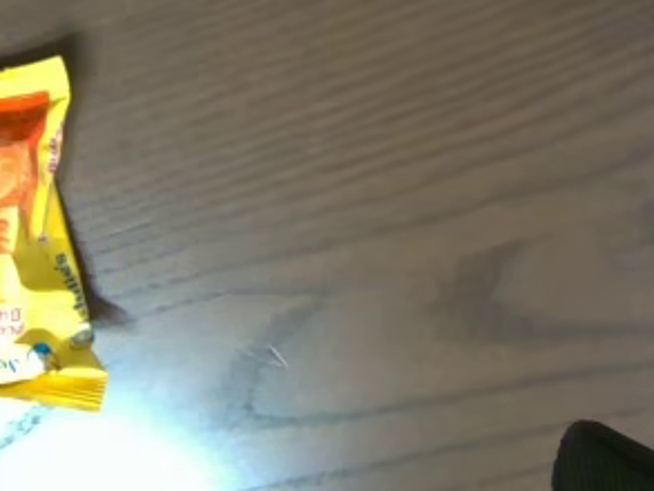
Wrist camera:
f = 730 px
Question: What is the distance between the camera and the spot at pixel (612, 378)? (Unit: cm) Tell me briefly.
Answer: The range from the camera to the spot at pixel (612, 378) is 30.2 centimetres.

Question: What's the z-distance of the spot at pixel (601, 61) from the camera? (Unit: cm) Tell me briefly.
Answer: The spot at pixel (601, 61) appears at a camera distance of 27.8 centimetres.

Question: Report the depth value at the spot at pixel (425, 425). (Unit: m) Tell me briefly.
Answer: The camera sees the spot at pixel (425, 425) at a depth of 0.294 metres.

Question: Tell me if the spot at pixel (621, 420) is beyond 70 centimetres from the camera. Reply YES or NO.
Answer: NO

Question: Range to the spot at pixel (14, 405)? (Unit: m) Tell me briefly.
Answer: From where the picture was taken, the spot at pixel (14, 405) is about 0.265 metres away.

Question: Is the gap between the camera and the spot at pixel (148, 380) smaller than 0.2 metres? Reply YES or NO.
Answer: NO

